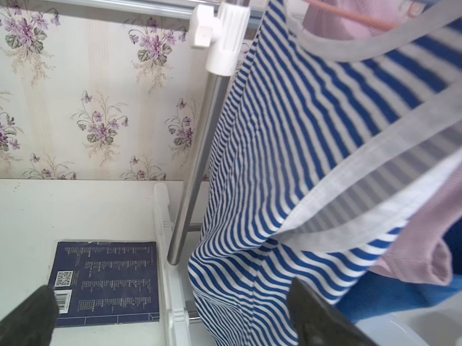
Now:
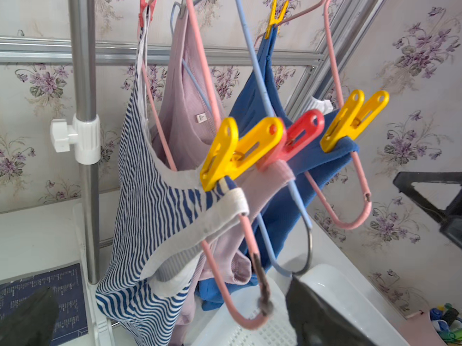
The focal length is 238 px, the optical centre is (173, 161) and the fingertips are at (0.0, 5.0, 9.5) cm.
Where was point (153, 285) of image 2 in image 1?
[300, 242]
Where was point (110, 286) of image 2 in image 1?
[213, 248]
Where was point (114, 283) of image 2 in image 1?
[222, 243]
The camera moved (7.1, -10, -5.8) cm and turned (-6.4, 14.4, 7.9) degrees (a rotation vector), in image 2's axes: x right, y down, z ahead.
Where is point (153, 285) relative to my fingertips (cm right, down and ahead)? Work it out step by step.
Same point in image 1: (300, 242)
Lens distortion: small
Corrected for the turn = (300, 242) rotated by (6.4, -14.4, -7.9) degrees = (236, 195)
Parallax in y = 195 − 285 = -90 px
Pixels from centre = 195 − 161 = 34 px
Depth = (focal length × move down − pixels from centre × move ahead) / parallax = (238 × (-10) − 34 × (-5.8)) / (-90) = (-2380 − (-197.2)) / (-90) = -2182.8 / (-90) = 24.3 cm
Right of the camera ≈ -2.1 cm
Down from the camera ≈ 11.9 cm
From the fingertips = (right, down, depth) − fingertips = (-2.1, 11.9, 24.3) − (0.0, 5.0, 9.5) = (-2.1, 6.9, 14.8) cm
Between the fingers? no
